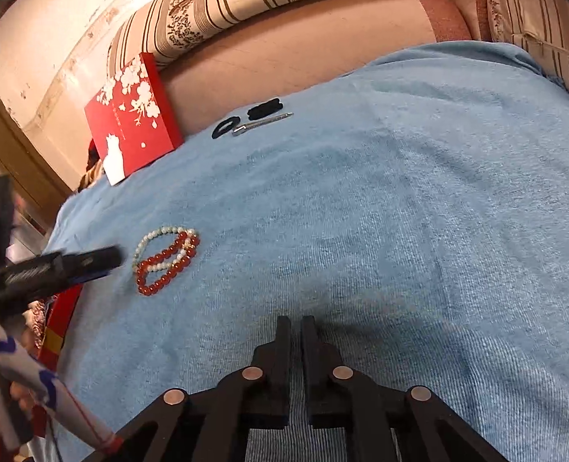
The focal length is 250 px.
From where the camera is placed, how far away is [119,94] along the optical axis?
39.0 cm

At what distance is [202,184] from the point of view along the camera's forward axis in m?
0.26

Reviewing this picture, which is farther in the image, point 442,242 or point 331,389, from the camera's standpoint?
point 442,242

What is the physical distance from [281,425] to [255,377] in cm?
1.9

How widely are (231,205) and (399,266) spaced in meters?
0.14

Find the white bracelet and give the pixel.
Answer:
[152,237]

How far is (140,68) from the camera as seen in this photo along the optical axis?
356 mm

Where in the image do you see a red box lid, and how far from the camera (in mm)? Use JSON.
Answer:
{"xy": [132, 117], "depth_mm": 412}

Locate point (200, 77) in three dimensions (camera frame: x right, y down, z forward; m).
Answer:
(-0.174, -0.324, 0.435)

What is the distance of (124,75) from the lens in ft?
1.21

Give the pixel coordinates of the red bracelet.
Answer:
(165, 261)

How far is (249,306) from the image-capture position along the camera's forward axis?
0.14 metres

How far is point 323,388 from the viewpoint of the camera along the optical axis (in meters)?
0.07

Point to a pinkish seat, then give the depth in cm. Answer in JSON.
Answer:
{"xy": [296, 60], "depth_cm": 39.1}

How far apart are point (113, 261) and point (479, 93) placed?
1.270 ft

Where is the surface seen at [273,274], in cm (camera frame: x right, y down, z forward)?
(-0.7, 2.5, 14.4)

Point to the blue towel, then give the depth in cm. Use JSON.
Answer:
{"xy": [378, 220], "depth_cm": 13.5}

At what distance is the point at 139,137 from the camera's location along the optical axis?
43.2 cm

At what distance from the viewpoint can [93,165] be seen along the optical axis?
68.6cm

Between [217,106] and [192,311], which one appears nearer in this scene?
[192,311]

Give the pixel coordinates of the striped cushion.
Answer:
(255, 3)

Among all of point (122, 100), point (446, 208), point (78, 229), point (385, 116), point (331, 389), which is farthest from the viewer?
point (78, 229)

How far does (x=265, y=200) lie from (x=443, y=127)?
0.16 metres
